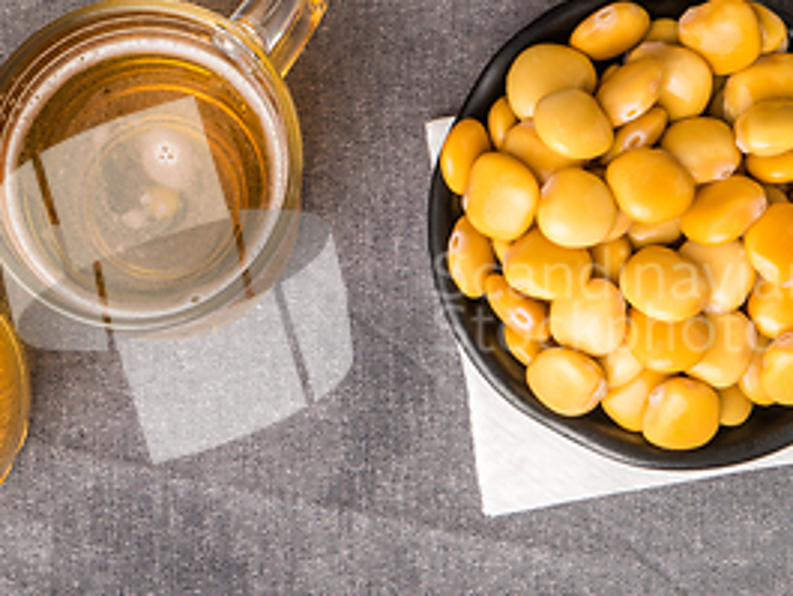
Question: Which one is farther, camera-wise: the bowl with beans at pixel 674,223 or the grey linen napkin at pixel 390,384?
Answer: The grey linen napkin

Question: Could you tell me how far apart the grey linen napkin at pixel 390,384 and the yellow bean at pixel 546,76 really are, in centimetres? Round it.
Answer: 12 cm

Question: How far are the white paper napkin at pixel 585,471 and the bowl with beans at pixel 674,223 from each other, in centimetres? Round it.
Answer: 10 cm

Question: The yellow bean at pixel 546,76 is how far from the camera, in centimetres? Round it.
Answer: 31 cm

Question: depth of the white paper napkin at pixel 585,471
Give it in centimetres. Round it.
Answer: 37 cm

